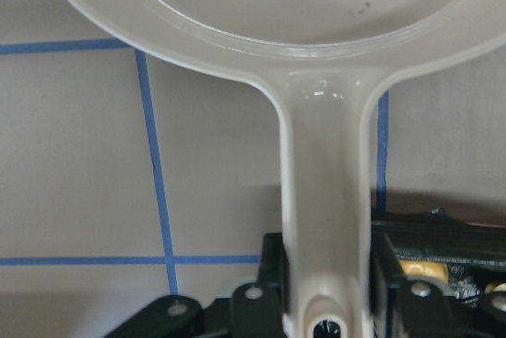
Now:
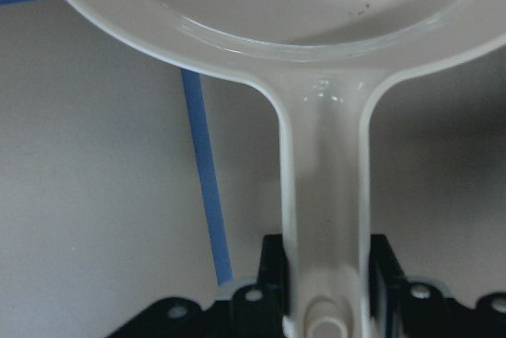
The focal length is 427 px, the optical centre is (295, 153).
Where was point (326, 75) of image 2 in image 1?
moved
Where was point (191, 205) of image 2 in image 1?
out of view
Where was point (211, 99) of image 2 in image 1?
out of view
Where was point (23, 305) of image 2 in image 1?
out of view
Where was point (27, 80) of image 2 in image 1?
out of view
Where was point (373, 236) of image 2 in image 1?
on the gripper
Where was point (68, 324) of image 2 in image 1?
[28, 8]
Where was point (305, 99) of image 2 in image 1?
moved
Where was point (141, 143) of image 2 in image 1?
out of view
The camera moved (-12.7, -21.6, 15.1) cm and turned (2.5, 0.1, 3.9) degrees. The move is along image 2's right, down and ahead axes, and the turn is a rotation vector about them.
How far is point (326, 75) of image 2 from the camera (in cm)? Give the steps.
Match in image 1: it moved, so can't triangulate
Depth by eye ≈ 14.5 cm
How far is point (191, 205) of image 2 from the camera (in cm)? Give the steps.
Match in image 1: out of view, so can't triangulate
Depth by eye ≈ 25.2 cm
